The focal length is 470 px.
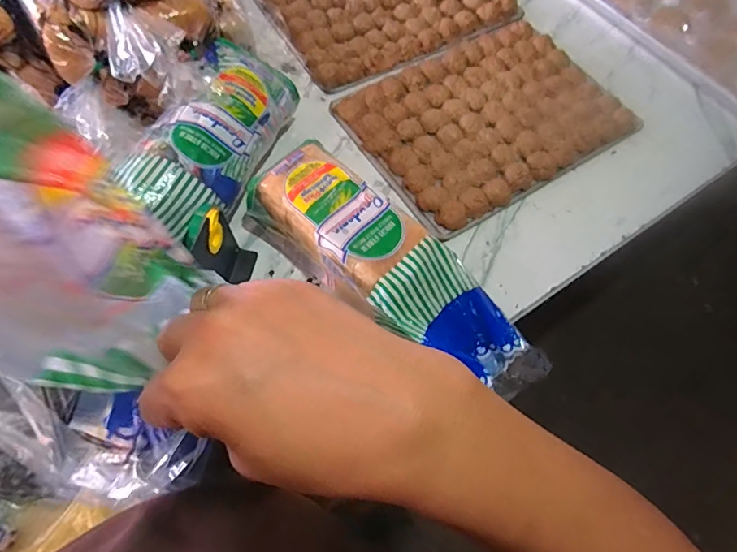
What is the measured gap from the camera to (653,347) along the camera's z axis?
3.214ft

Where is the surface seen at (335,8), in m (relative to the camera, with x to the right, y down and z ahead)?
(-0.065, -0.518, 0.903)

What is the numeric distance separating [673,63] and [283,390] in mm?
1033

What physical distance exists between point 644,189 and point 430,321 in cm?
45.8

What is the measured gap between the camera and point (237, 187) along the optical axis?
66.9 centimetres

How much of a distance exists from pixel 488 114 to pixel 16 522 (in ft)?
2.820

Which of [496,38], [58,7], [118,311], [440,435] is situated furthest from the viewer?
[496,38]

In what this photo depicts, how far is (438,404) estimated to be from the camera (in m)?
0.166

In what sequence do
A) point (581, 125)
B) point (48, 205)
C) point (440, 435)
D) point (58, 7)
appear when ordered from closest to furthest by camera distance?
point (48, 205)
point (440, 435)
point (58, 7)
point (581, 125)

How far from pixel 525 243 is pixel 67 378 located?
2.051 feet

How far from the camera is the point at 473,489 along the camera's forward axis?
16.8 cm

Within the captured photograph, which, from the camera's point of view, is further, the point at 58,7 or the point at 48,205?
the point at 58,7

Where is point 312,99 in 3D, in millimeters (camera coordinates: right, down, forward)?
(-99, -313, 828)

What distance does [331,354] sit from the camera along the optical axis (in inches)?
6.58

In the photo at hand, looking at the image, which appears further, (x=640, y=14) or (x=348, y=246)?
(x=640, y=14)

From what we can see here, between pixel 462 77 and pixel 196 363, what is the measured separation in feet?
2.666

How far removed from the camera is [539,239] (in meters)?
0.712

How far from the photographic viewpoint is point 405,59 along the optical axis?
85.6 cm

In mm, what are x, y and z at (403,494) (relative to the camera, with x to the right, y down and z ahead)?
(12, 77, 164)

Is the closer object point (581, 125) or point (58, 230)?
point (58, 230)

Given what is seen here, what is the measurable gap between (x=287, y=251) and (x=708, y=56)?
847 mm

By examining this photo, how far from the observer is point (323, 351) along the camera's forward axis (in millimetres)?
167

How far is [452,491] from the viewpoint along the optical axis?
0.539 feet
